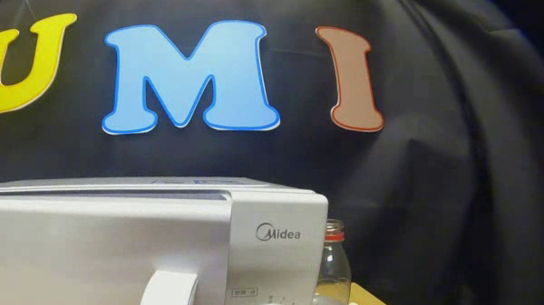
the spot at pixel (104, 50) camera range:
0.53 metres
the spot at pixel (399, 244) z-depth:
0.61 metres
depth at the spot at pixel (206, 16):
0.59 metres
